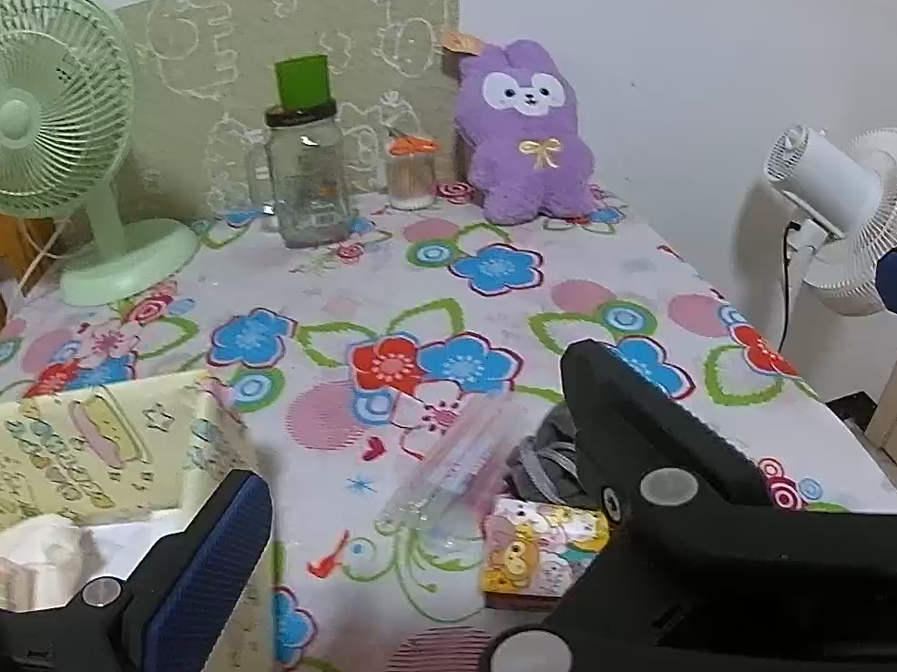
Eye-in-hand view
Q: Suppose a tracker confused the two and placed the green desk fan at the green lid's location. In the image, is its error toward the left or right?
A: Right
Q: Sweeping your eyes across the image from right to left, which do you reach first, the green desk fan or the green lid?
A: The green lid
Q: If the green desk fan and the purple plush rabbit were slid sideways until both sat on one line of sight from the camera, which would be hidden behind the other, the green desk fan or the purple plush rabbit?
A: The purple plush rabbit
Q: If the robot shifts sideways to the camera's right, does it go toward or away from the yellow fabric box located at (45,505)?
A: Away from
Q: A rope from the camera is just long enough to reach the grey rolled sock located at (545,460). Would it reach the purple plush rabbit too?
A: No
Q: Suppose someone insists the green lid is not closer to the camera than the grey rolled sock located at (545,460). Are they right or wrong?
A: Right
